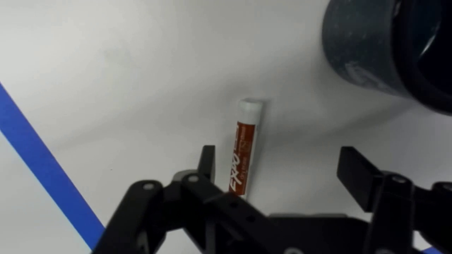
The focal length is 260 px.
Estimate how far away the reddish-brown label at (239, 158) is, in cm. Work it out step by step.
Physical size ≈ 1.4 cm
Edge pixels: (232, 158), (250, 160)
Size in pixels = √((250 − 232)² + (160 − 158)²) = 18 px
Distance from the camera = focal length × physical size ÷ size in pixels = 260 × 1.4 ÷ 18 = 20.2 cm
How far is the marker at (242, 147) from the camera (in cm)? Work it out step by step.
Physical size ≈ 1.7 cm
Edge pixels: (234, 146), (254, 149)
Size in pixels = √((254 − 234)² + (149 − 146)²) = 20 px
Distance from the camera = focal length × physical size ÷ size in pixels = 260 × 1.7 ÷ 20 = 22.1 cm
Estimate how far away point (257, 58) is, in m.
0.208
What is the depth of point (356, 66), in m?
0.164
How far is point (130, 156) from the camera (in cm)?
22.2
